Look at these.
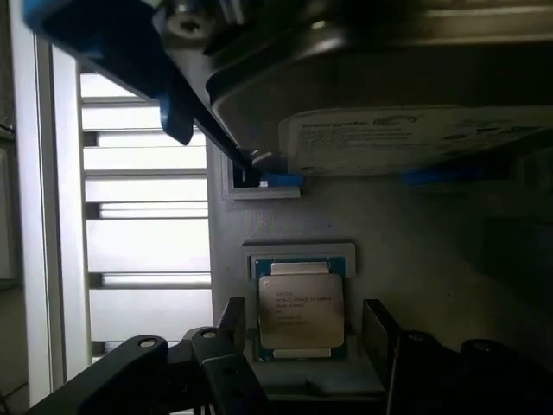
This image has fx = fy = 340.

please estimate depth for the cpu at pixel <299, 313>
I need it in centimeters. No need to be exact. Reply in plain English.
From the lens, the cpu at pixel <299, 313> is about 17 cm away.

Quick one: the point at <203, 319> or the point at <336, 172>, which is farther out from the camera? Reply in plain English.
Comparing the point at <336, 172> with the point at <203, 319>, the object at greater depth is the point at <203, 319>.

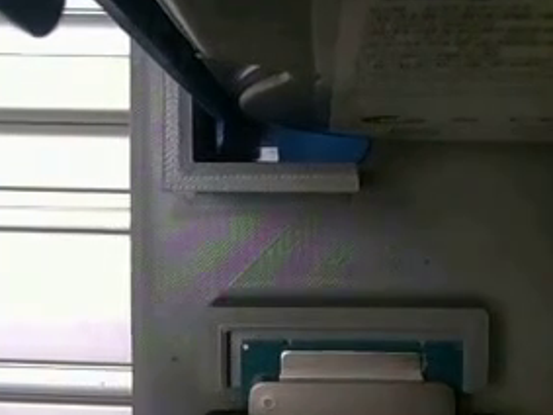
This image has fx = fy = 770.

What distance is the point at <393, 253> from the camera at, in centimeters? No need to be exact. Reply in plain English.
Seen from the camera, the point at <393, 253> lies at a depth of 16 cm.

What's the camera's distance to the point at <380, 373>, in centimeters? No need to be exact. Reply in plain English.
Along the camera's viewing axis, the point at <380, 373> is 15 cm out.

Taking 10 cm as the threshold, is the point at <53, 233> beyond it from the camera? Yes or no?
yes

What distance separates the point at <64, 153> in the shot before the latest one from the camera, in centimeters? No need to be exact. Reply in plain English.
The scene depth at the point at <64, 153> in the shot before the latest one is 19 cm.

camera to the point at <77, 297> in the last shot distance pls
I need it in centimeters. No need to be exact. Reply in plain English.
Looking through the camera, the point at <77, 297> in the last shot is about 18 cm away.

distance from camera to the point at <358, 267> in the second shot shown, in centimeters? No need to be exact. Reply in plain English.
The estimated depth of the point at <358, 267> in the second shot shown from the camera is 16 cm.

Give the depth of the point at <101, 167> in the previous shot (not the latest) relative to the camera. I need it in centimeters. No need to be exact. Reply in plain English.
The point at <101, 167> in the previous shot (not the latest) appears at a camera distance of 19 cm.

